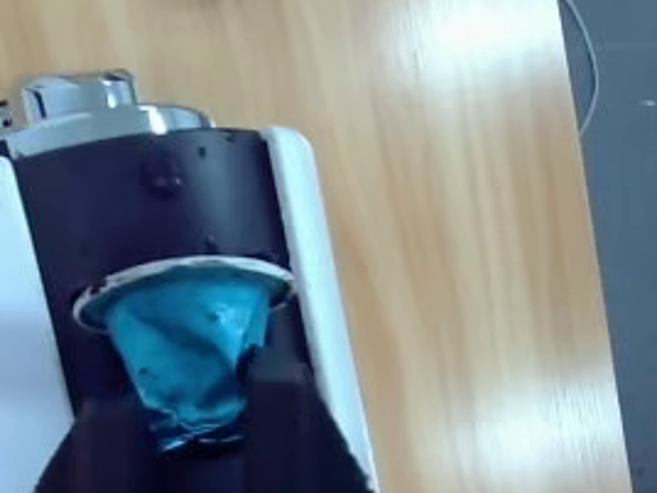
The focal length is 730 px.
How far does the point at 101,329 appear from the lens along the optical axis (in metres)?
0.12

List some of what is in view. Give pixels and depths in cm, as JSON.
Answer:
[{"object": "blue coffee capsule", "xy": [187, 354], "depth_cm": 11.1}]

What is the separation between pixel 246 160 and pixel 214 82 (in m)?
0.26

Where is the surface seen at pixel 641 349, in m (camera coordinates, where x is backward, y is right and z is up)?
(-1.621, 0.634, -0.220)

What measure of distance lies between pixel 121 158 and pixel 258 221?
0.094 feet

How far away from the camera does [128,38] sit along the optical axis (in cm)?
36.7

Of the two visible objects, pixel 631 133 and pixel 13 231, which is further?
pixel 631 133

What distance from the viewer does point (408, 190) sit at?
438 mm

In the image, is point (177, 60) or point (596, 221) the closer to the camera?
point (177, 60)

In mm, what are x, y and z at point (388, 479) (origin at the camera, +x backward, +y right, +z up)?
(-402, 35, -128)

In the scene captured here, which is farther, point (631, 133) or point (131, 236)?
point (631, 133)

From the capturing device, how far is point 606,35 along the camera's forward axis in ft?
5.54

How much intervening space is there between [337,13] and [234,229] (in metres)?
0.32

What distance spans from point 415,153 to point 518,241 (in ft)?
0.28

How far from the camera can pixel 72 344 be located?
0.390ft

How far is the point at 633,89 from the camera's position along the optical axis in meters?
1.71

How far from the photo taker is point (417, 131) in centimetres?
44.8

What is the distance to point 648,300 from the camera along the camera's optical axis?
165.1cm
